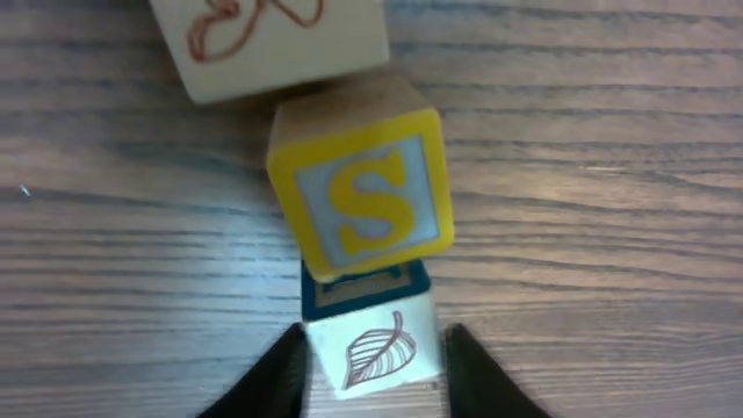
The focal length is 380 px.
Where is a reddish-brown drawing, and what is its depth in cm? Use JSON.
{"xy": [196, 42], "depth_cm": 5.1}
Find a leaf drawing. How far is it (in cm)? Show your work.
Location: (374, 350)
Edges: (346, 377), (408, 333)
Size in pixels = √((408 − 346)² + (377 − 333)²) = 76 px
True size ≈ 1.9 cm
Distance = focal length × true size ÷ size in pixels = 380 × 1.9 ÷ 76 = 9.5 cm
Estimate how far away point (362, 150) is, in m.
0.06
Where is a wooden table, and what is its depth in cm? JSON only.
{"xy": [604, 233], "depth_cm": 12.3}
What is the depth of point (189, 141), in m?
0.09
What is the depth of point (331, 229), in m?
0.07
